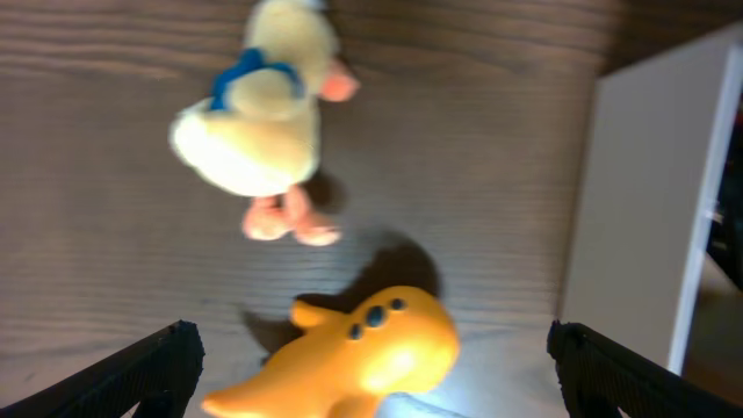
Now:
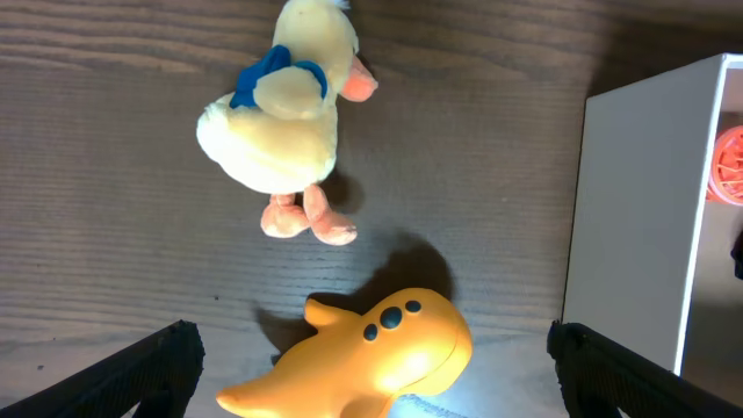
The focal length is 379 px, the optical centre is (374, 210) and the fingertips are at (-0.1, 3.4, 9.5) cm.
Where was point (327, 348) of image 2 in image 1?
[314, 349]
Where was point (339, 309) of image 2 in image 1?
[326, 309]
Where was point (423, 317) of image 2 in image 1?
[407, 315]
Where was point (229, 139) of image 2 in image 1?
[208, 143]
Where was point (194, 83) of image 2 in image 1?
[173, 88]
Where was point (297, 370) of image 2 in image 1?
[285, 372]
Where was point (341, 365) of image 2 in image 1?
[327, 365]
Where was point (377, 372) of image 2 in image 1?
[363, 371]
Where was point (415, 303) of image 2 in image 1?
[399, 301]
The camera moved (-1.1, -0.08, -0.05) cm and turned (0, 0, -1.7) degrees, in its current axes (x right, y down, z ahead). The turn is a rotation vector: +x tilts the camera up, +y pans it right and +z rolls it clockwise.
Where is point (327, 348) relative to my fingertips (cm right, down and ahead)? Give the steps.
Match in image 1: (314, 349)
Lens distortion: small, but the parallax is too slight for a reliable depth
Estimated depth ≈ 22.8 cm
Right of the camera = (x − centre x) × depth / focal length = (327 − 374) × 22.8 / 379 = -2.8 cm
Down from the camera = (y − centre y) × depth / focal length = (348 − 210) × 22.8 / 379 = 8.3 cm
From the fingertips = (right, down, depth) − fingertips = (-2.8, 8.3, 22.8) − (-0.1, 3.4, 9.5) = (-2.7, 4.9, 13.3) cm
Between the fingers? no
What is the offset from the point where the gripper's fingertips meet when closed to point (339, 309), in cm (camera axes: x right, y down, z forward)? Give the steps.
Match in image 1: (326, 309)
Lens distortion: small
Corrected for the turn = (326, 309) rotated by (0, 0, 1.7) degrees = (323, 308)
Disparity in x = 323 − 339 = -16 px
Pixels from centre = 323 − 374 = -51 px
Depth = (focal length × move right − pixels from centre × move ahead) / disparity = (379 × (-1.1) − (-51) × (-0.05)) / (-16) = (-416.9 − 2.55) / (-16) = -419.45 / (-16) = 26.2 cm
Right of the camera = (x − centre x) × depth / focal length = (339 − 374) × 26.2 / 379 = -2.4 cm
Down from the camera = (y − centre y) × depth / focal length = (309 − 210) × 26.2 / 379 = 6.8 cm
From the fingertips = (right, down, depth) − fingertips = (-2.4, 6.8, 26.2) − (-0.1, 3.4, 9.5) = (-2.3, 3.4, 16.7) cm
Between the fingers? no
